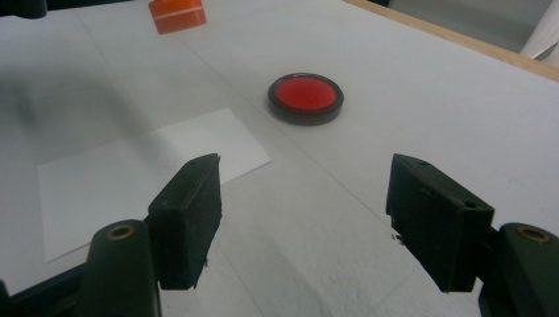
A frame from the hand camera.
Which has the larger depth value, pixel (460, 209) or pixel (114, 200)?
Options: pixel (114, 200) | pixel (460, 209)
pixel (114, 200)
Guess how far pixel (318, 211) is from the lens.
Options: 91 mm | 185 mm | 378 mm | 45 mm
185 mm
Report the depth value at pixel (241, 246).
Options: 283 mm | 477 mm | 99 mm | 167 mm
167 mm
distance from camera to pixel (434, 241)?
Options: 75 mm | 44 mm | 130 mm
75 mm
